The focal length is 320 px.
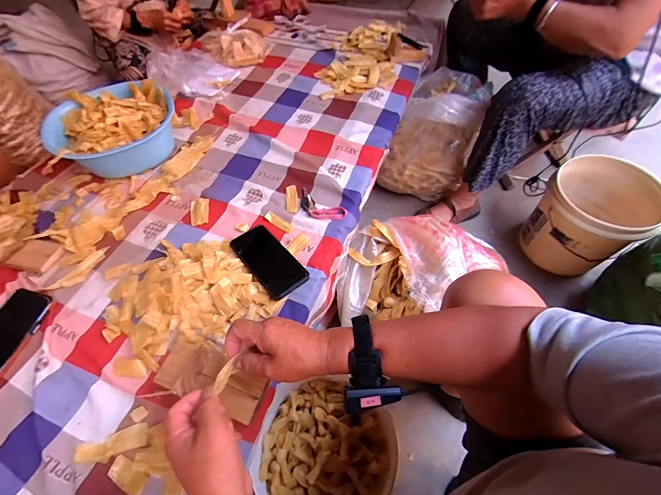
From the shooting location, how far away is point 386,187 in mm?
1054

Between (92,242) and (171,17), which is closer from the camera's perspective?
(92,242)

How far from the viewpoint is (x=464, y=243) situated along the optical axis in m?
0.78

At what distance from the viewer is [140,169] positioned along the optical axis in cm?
70.9

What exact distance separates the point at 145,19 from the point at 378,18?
0.77 metres

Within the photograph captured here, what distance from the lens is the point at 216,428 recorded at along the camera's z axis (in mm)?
337

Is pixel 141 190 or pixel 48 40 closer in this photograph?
pixel 141 190

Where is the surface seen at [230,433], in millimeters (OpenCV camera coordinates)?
(-109, 202, 345)

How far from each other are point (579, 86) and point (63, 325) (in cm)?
110.7

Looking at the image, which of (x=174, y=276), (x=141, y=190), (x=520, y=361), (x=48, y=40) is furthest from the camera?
(x=48, y=40)

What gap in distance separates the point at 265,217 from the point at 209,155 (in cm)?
24.3

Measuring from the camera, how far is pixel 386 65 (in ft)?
2.91

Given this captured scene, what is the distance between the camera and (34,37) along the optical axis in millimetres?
1105

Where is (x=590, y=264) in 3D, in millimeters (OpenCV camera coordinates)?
(696, 47, 851)

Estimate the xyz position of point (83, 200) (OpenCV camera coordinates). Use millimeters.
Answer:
(-533, -101, 687)

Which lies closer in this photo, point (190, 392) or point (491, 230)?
point (190, 392)

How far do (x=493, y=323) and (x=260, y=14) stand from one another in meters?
1.20

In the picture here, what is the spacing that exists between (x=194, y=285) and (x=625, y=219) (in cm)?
113.2

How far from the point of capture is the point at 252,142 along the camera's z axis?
0.77 metres

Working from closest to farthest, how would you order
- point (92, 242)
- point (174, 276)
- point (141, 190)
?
point (174, 276)
point (92, 242)
point (141, 190)

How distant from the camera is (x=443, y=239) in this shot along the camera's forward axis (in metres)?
0.72

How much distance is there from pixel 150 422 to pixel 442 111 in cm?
85.3

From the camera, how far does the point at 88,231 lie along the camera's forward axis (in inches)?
24.12
